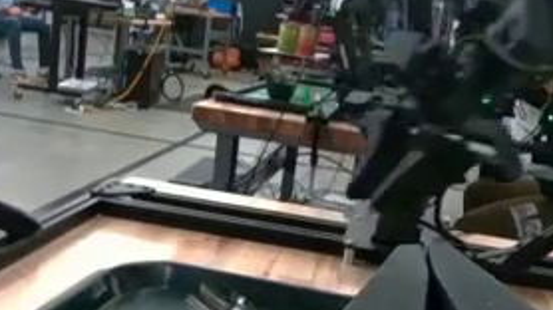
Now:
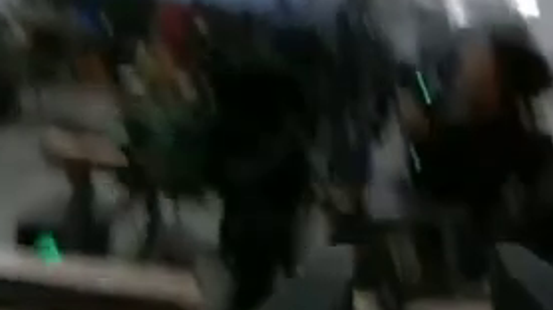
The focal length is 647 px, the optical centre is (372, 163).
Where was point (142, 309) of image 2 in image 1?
[295, 226]
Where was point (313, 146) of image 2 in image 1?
moved
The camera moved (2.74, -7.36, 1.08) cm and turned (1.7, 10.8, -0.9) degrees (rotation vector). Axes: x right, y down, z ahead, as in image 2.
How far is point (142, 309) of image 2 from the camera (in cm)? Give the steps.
Match in image 1: (295, 226)
Lens distortion: small
Without the rotation = (295, 226) rotated by (-1.7, -10.8, 0.9) degrees = (165, 246)
Parallax in y = 246 − 309 = -63 px
Pixels from centre = 246 − 163 = 83 px
Depth = (focal length × move down − pixels from centre × move ahead) ÷ parallax = (647 × (-7.36) − 83 × 1.08) ÷ (-63) = (-4761.92 − 89.64) ÷ (-63) = -4851.56 ÷ (-63) = 77.0 cm
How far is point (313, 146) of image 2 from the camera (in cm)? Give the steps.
Match in image 1: it moved, so can't triangulate
Estimated depth ≈ 54.8 cm
